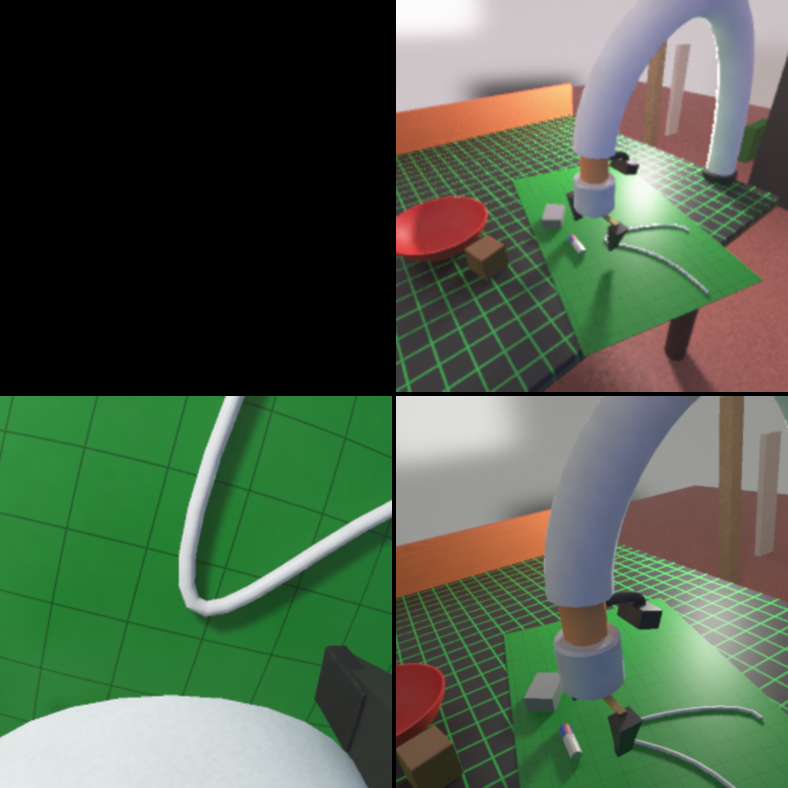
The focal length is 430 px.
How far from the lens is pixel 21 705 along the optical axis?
147mm

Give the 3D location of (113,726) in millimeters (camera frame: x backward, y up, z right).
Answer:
(-46, -15, -9)

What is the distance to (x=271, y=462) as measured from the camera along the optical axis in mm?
126

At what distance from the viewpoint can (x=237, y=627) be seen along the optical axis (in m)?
0.144

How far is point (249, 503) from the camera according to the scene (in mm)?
130

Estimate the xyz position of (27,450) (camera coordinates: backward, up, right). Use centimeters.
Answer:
(-11.7, 4.3, -5.0)

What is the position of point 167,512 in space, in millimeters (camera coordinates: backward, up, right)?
(-128, 24, -9)

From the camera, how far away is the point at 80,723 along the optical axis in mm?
48

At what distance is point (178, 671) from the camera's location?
5.80 inches

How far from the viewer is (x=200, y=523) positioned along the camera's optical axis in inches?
4.97

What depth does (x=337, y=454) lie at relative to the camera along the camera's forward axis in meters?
0.127

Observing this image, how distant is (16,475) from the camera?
120 millimetres
